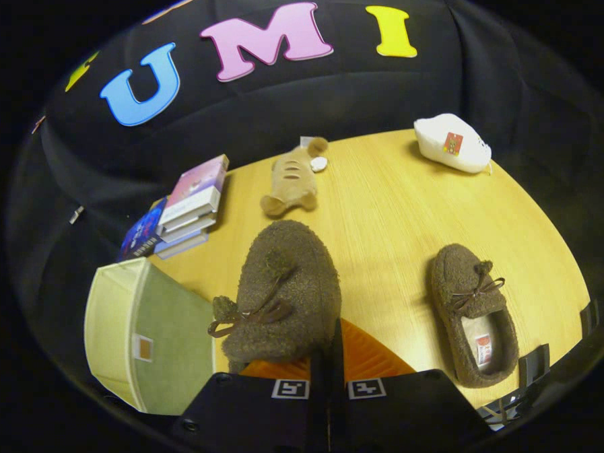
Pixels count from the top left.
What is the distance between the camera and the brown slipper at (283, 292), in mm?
127 mm
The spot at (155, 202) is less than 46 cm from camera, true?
no
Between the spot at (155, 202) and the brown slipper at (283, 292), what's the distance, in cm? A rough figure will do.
98 cm
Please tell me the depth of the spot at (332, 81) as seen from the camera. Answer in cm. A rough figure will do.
55 cm
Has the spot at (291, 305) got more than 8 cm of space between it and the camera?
yes
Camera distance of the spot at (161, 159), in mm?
682 mm
